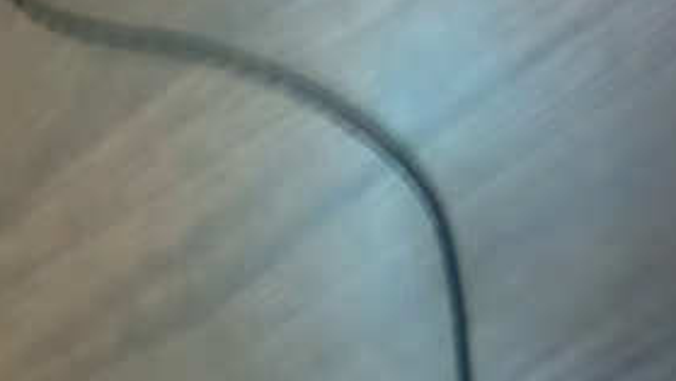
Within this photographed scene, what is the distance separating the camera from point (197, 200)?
1.097ft

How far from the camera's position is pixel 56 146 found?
348mm

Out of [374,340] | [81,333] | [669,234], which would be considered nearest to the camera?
[669,234]

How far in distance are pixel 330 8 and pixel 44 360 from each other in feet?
0.679

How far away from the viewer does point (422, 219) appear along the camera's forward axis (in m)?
0.315

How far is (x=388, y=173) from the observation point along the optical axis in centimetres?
31.7

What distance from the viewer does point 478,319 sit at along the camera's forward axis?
31.3 cm

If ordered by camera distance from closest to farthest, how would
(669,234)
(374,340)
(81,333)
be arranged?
1. (669,234)
2. (374,340)
3. (81,333)

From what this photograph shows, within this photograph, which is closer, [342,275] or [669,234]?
[669,234]

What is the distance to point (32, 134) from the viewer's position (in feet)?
1.151

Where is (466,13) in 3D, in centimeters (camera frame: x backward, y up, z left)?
(-30.8, 6.5, -4.5)

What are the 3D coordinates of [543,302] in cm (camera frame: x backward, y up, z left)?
(-30.7, -4.0, -7.2)

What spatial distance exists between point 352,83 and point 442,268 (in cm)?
7.9

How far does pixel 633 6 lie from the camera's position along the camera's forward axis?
0.297 m

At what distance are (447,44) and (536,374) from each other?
0.126 m

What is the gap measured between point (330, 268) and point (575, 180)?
9.4cm

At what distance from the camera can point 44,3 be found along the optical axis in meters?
0.346

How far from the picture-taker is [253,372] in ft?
1.091

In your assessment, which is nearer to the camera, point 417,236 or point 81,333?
point 417,236

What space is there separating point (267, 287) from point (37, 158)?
0.411 ft

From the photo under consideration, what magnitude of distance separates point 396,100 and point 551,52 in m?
0.056

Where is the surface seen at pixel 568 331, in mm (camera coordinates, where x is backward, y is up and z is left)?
(-307, -51, -80)
